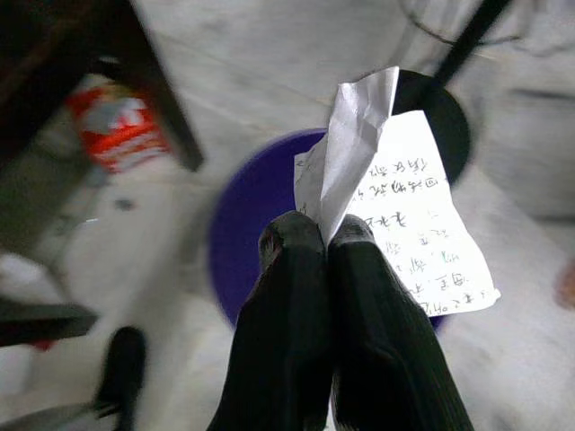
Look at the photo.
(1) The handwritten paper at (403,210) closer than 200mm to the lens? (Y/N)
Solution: Y.
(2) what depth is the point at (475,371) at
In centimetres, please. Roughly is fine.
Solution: 64
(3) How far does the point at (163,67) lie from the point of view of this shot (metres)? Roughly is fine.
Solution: 0.44
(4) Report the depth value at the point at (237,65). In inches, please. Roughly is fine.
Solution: 31
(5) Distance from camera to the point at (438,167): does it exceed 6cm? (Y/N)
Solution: Y.
